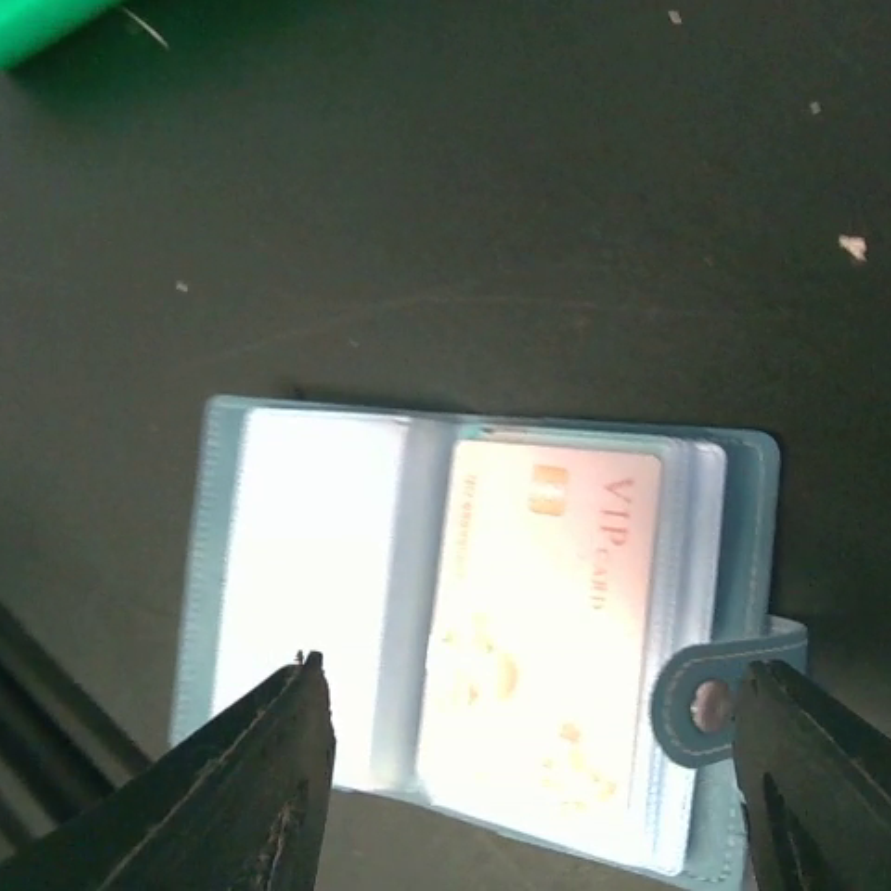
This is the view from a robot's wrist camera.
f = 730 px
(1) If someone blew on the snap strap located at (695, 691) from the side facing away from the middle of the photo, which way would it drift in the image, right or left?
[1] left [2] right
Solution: 1
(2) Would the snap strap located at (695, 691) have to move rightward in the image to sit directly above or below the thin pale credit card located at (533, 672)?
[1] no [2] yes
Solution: 1
